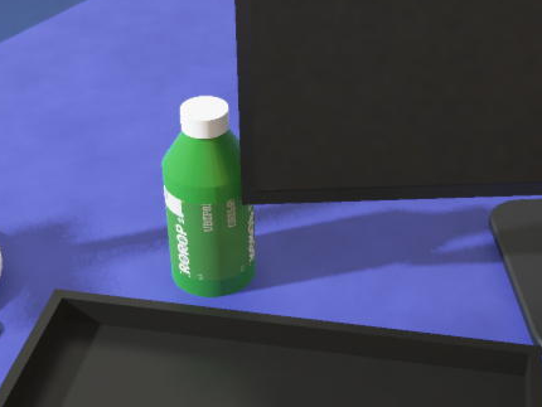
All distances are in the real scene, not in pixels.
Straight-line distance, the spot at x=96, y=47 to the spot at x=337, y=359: forty-nine centimetres.
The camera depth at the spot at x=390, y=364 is fifty-nine centimetres.
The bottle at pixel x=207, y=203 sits sixty centimetres from the camera.
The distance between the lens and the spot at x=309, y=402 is fifty-seven centimetres.
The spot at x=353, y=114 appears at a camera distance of fifty-seven centimetres.
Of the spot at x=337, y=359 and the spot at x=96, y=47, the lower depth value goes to the spot at x=337, y=359.
